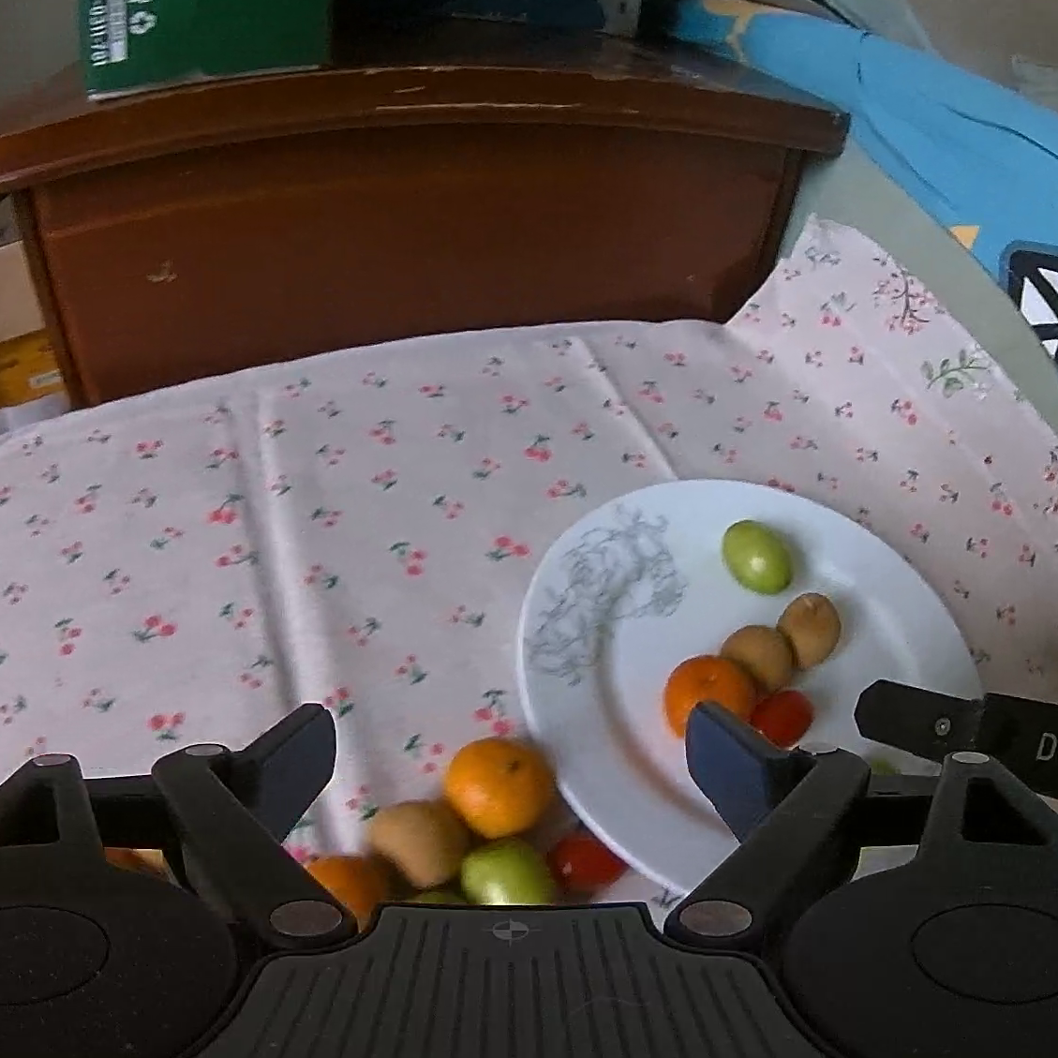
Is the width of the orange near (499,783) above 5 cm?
no

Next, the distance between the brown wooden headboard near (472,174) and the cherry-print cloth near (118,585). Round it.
26 cm

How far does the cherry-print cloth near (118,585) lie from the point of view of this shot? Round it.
27 cm

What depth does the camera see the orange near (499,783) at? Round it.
21 cm

